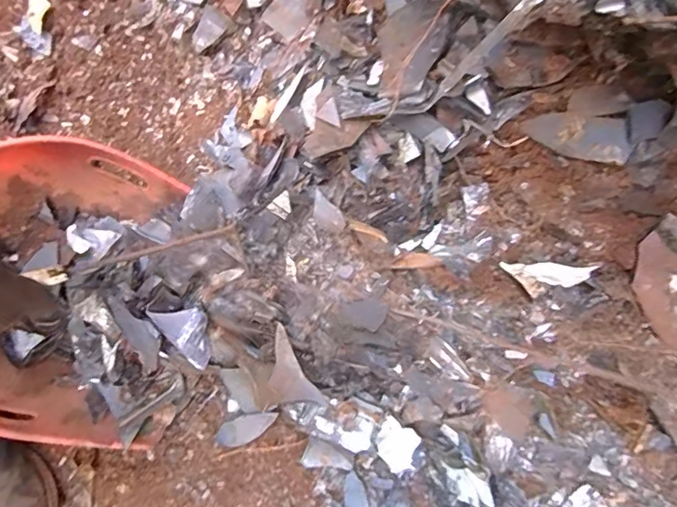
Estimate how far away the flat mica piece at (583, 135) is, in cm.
63.1
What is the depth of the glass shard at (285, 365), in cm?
62.5
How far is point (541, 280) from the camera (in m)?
0.597
